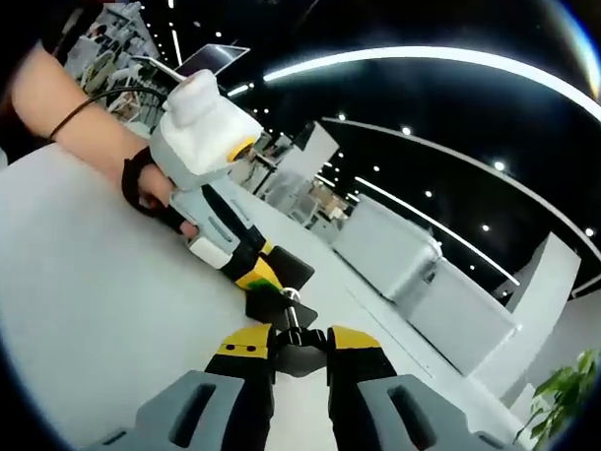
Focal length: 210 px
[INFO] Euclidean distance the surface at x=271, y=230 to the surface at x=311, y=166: 442.0 cm
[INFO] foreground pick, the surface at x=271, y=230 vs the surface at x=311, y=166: The surface at x=271, y=230
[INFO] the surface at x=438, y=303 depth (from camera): 53.4 cm
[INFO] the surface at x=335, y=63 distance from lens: 220.1 cm
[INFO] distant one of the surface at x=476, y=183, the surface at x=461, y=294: The surface at x=476, y=183
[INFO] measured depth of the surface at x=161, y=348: 7.4 cm
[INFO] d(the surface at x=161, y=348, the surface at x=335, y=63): 317.7 cm
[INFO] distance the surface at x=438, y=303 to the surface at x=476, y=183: 330.0 cm
